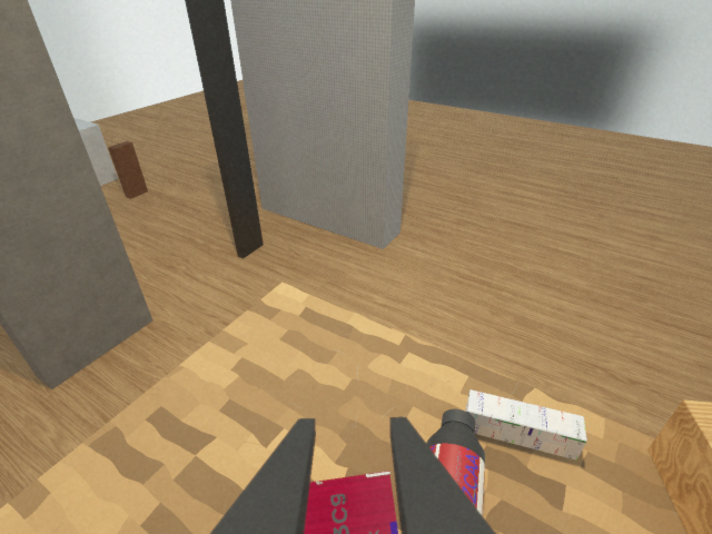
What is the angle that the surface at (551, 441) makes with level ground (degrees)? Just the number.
90
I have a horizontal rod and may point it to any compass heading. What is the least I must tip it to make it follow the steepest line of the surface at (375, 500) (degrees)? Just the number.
31
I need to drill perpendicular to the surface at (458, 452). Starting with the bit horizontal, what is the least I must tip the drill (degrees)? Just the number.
87
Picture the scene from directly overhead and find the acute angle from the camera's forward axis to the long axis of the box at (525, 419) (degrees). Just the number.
72
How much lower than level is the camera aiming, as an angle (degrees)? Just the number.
36
